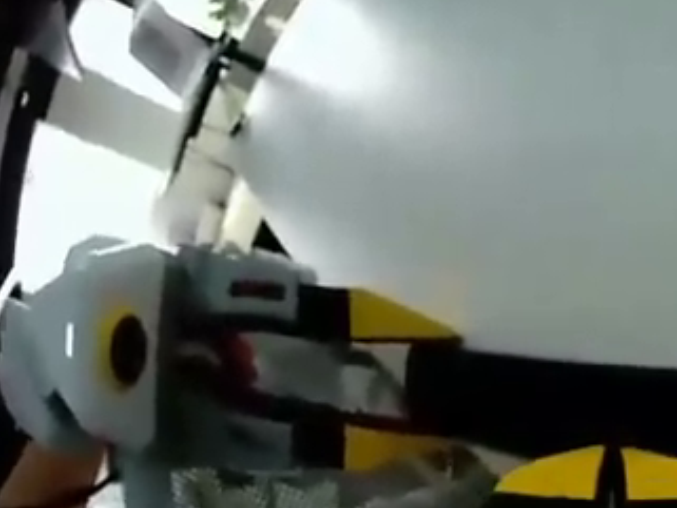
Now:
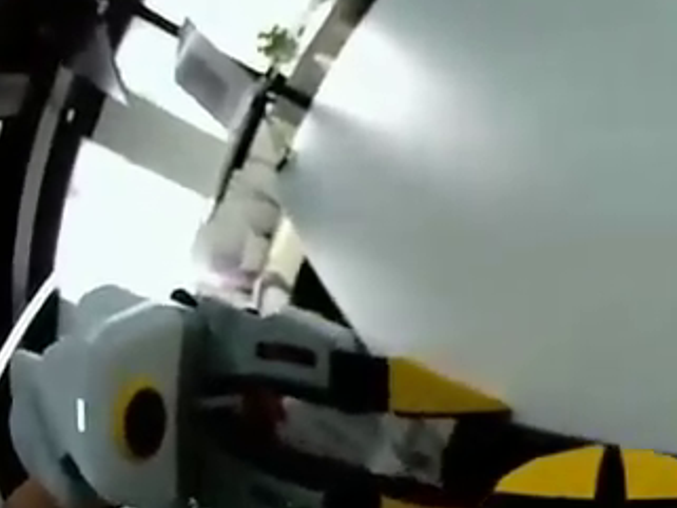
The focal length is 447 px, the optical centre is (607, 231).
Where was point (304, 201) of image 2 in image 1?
[260, 161]
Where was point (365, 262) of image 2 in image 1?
[324, 214]
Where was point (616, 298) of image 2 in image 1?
[563, 229]
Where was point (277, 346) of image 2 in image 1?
[249, 284]
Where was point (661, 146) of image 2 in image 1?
[604, 91]
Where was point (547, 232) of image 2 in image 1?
[498, 173]
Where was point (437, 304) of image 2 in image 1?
[395, 247]
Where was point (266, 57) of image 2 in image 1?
[218, 22]
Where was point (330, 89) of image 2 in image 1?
[282, 51]
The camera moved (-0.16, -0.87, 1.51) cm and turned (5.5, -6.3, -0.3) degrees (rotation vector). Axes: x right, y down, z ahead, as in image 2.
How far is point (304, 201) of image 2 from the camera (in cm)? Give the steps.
Same point in image 1: (260, 161)
Lens distortion: too large to triangulate
Estimated depth: about 47.6 cm
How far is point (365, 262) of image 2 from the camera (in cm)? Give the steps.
Same point in image 1: (324, 214)
Lens distortion: too large to triangulate
Estimated depth: about 30.0 cm
